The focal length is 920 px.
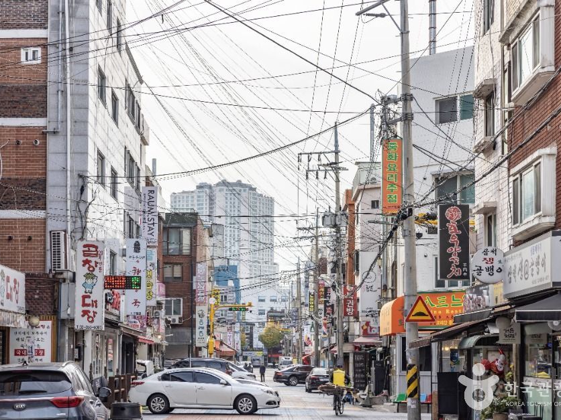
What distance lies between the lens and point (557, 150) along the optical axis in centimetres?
1912

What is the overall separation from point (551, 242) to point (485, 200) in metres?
9.48

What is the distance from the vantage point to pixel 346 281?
257 ft

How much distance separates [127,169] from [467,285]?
19785 mm

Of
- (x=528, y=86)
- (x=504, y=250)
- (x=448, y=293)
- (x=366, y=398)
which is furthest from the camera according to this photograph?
(x=366, y=398)

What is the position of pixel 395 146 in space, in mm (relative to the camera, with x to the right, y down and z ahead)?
(4341, -2404, 34628)

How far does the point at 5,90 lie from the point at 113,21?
9298mm

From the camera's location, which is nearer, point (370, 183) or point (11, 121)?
point (11, 121)

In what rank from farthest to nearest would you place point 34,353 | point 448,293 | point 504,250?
point 448,293, point 34,353, point 504,250

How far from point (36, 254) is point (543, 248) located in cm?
2106

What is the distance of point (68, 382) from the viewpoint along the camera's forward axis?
1442cm

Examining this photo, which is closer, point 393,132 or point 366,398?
point 393,132

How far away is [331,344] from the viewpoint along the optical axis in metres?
73.4

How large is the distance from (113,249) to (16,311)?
13.3 meters

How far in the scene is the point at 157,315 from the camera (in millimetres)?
65259

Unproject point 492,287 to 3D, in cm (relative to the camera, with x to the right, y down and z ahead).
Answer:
(548, 199, 2367)

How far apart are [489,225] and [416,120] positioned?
17.1 m

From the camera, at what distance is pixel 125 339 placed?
5047cm

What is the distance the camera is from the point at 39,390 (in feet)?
46.4

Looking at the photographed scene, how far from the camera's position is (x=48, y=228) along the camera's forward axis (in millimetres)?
34035

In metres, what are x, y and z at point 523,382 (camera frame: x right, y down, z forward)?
(5.78, 4.13, 21.84)

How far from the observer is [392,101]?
29154mm

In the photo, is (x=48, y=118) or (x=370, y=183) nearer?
(x=48, y=118)
